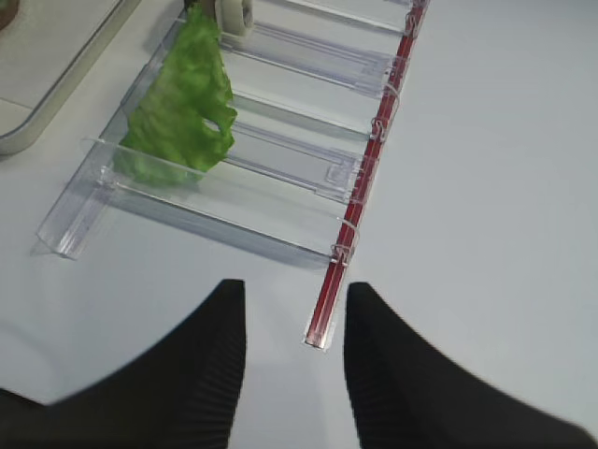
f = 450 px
right shift needed to reach the red strip located at (320,322)? (Y/N) -> Y.
Would the hand remain short of the red strip located at (320,322) following a 0.21 metres forward move along its axis? (Y/N) -> N.
How far above or below the gripper's pointing line is the red strip located at (320,322) in the wrist camera image, in meters? -> Down by 0.098 metres.
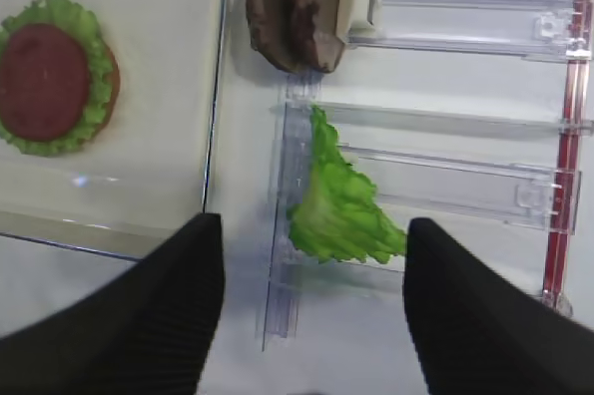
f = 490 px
right shift needed to reach the patty located at (44,73)? (Y/N) -> N.
Would the hand remain short of the patty located at (44,73) following a 0.1 metres forward move along its axis? (Y/N) -> Y.
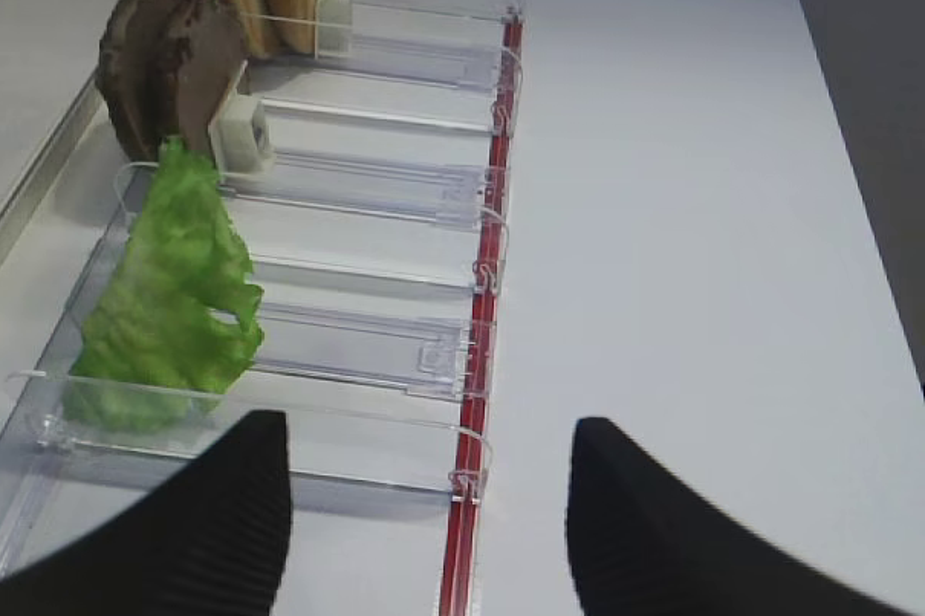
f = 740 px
right shift needed to reach the red strip located at (464,512)? (Y/N) -> Y.
Would the hand remain short of the red strip located at (464,512) following a 0.07 metres forward move along its axis? (Y/N) -> Y.
